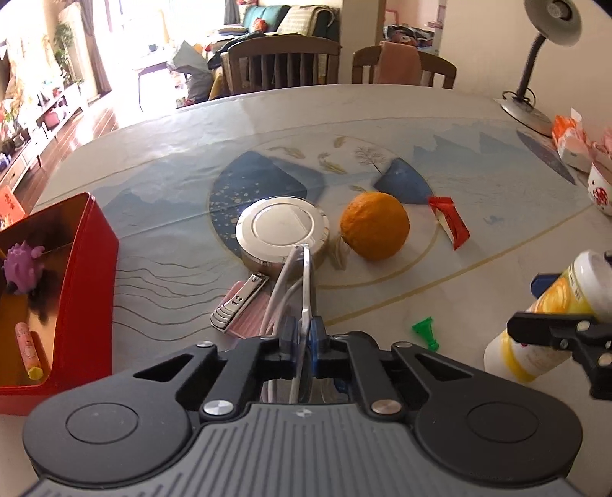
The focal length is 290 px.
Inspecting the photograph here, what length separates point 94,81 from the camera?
9.251 feet

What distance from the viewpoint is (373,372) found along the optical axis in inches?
2.99

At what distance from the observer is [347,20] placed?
4.902 ft

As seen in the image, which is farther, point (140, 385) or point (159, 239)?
point (159, 239)

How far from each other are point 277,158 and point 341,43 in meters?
1.942

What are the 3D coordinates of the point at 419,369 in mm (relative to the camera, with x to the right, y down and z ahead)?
(35, 34, 76)

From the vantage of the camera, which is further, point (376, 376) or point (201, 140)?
point (201, 140)

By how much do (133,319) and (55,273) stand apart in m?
0.130

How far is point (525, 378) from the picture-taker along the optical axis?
127mm

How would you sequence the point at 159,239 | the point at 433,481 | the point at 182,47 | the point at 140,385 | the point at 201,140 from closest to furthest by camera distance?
the point at 433,481 → the point at 140,385 → the point at 159,239 → the point at 201,140 → the point at 182,47

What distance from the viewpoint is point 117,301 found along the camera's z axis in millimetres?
209

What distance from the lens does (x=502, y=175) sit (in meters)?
0.336

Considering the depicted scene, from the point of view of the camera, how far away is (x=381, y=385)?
6.9 cm

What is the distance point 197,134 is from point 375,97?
342 mm

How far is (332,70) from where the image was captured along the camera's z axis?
39.56 inches

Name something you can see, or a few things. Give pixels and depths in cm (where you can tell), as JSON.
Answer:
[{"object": "red tin box", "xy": [90, 275], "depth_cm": 17.8}, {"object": "bottle", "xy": [555, 302]}, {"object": "red packet", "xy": [450, 222], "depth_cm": 24.4}, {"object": "white sunglasses", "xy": [304, 275]}, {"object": "round silver tin", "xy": [282, 229], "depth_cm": 22.6}, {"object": "purple toy", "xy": [21, 264]}]

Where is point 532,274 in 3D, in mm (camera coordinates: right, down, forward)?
(237, 19, 225)

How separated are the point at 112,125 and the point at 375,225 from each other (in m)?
3.175
